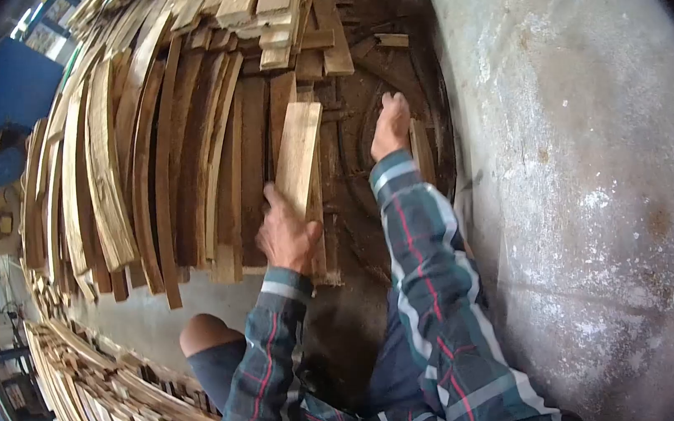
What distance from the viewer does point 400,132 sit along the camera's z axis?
0.359m

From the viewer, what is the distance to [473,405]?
146mm

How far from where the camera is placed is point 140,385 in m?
0.434

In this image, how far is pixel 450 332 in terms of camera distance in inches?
8.52

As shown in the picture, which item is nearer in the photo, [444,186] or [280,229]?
[280,229]

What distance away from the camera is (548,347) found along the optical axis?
0.192 meters

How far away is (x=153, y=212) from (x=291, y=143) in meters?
0.234

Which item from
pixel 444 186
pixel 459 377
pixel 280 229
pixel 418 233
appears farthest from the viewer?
pixel 444 186

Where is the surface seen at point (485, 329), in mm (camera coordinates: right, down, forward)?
(149, 116, 204)

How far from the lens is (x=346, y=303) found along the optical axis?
59.8 centimetres

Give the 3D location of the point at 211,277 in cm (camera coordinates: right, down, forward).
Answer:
(-20.8, 10.9, 37.8)

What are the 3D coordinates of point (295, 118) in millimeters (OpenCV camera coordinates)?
(-67, -151, 397)

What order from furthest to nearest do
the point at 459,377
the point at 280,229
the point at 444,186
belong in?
1. the point at 444,186
2. the point at 280,229
3. the point at 459,377

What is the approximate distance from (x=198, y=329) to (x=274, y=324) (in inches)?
8.81

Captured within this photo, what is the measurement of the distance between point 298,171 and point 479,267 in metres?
0.371

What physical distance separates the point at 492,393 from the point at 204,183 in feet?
1.393

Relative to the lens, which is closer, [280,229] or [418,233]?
[418,233]

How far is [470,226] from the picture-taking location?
1.590ft

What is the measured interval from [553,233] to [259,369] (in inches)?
15.59

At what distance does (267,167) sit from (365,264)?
32.5 centimetres

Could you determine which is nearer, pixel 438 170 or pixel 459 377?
pixel 459 377

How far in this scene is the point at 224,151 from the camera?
39.3 cm

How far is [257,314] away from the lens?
0.298 meters
